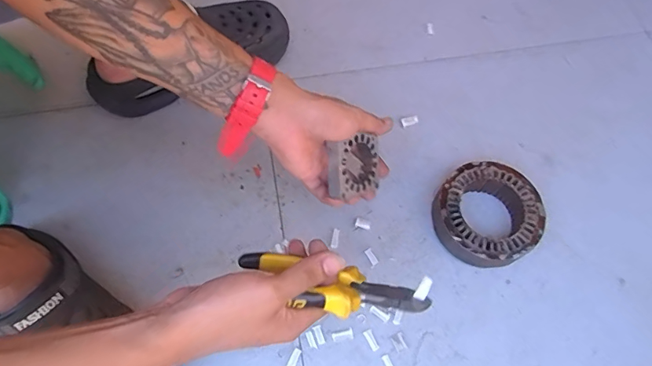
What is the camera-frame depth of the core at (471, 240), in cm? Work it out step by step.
Opposite edges: (431, 214), (545, 214)
True size across the view ≈ 13.6 cm
Size in pixels = 545 - 431 = 114 px
Focal length ≈ 450 px
Distance = focal length * true size / size in pixels = 450 * 13.6 / 114 = 53.7 cm
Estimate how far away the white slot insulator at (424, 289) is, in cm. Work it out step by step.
Opposite edges: (429, 277), (418, 299)
True size across the view ≈ 2.0 cm
Size in pixels = sqrt((429 - 418)^2 + (299 - 277)^2) = 25 px
Distance = focal length * true size / size in pixels = 450 * 2.0 / 25 = 36.0 cm
